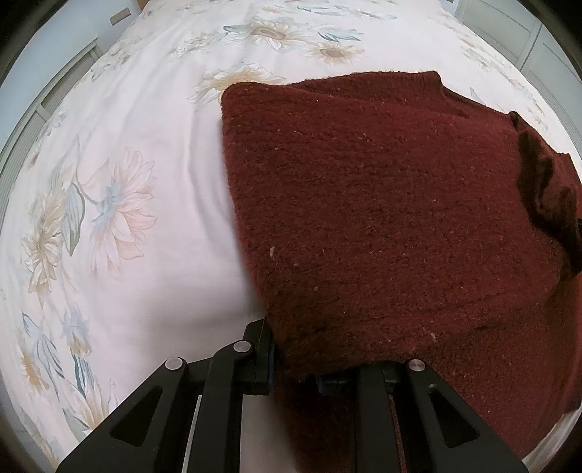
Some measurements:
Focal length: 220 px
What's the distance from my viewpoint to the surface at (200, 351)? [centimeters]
9.9

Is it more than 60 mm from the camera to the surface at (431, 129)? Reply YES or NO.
YES

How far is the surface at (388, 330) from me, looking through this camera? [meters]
0.077

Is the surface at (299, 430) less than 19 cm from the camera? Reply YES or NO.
YES

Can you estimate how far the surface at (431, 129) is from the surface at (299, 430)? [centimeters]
18.8

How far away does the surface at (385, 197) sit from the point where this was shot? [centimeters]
9.8

